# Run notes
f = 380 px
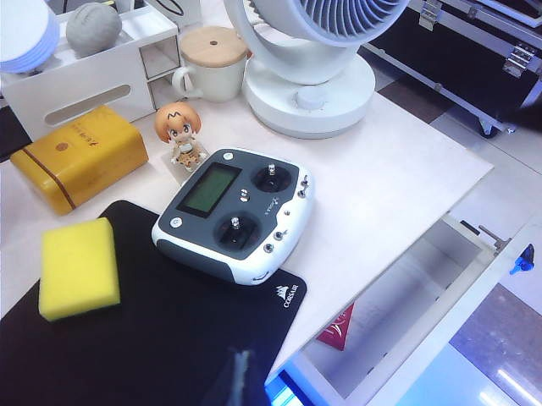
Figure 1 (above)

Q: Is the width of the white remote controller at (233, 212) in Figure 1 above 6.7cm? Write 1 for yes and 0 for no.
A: 1
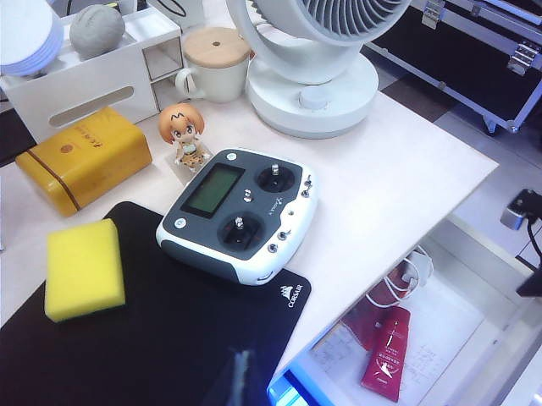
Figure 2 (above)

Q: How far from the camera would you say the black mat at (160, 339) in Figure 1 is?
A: About 39.5cm from the camera.
